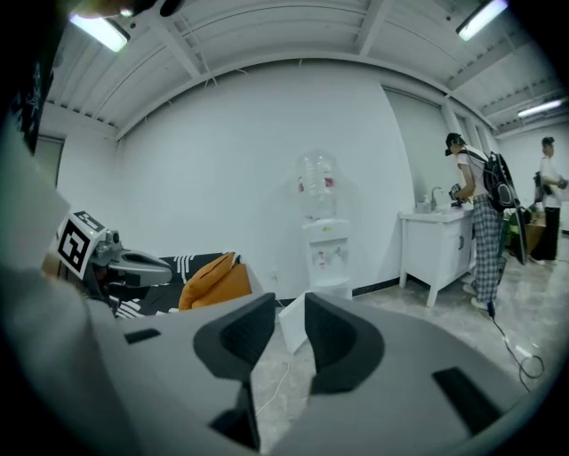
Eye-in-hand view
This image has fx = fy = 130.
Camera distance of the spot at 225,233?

122.2 cm

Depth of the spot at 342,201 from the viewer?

114.2 cm

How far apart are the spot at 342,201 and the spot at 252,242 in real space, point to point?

89.6 cm

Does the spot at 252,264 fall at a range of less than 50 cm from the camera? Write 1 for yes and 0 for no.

0

